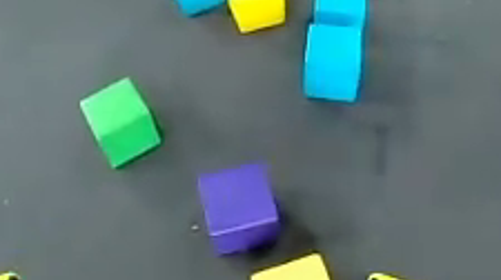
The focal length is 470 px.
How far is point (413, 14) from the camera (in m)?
0.29
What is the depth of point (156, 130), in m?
0.27
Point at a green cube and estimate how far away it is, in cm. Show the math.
Position in the image: (119, 116)
Edge pixels: (102, 89), (139, 155)
Apparent span = √((139 - 102)² + (155 - 89)²) = 76 px
True span ≈ 4.0 cm
Distance = focal length · true span / apparent span = 470 · 4.0 / 76 = 24.7 cm
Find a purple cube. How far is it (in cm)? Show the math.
Position in the image: (237, 201)
Edge pixels: (231, 170), (249, 248)
Apparent span = √((249 - 231)² + (248 - 170)²) = 80 px
True span ≈ 3.6 cm
Distance = focal length · true span / apparent span = 470 · 3.6 / 80 = 21.1 cm
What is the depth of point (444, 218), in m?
0.21
